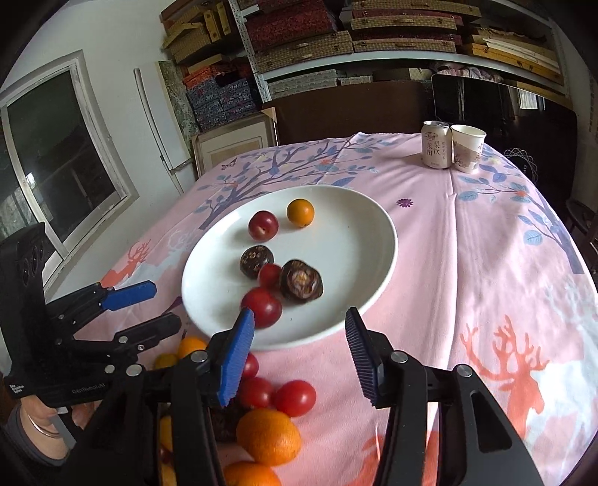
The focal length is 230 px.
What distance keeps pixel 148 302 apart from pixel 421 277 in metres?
0.374

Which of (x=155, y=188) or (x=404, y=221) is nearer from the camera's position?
(x=404, y=221)

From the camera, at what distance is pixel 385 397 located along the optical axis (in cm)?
6.4

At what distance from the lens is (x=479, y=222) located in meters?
0.242

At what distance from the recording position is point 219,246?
1.049ft

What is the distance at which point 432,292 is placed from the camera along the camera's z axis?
0.198 m

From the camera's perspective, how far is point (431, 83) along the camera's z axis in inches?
29.47

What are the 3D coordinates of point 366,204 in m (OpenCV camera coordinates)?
(0.083, -0.064, 0.280)

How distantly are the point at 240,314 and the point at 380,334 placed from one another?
68 mm

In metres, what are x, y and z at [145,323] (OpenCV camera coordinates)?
(-0.112, 0.049, 0.133)

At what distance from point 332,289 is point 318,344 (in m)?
0.059

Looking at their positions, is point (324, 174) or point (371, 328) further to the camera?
point (324, 174)

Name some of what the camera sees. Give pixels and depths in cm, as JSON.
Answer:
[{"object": "white plate", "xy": [358, 239], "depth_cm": 27.1}]

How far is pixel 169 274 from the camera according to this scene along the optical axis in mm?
332

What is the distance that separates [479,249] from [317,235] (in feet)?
0.688

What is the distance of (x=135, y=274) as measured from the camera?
360 mm

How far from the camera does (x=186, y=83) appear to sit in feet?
3.831

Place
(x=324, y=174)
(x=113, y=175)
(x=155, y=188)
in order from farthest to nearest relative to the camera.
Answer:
(x=155, y=188)
(x=113, y=175)
(x=324, y=174)
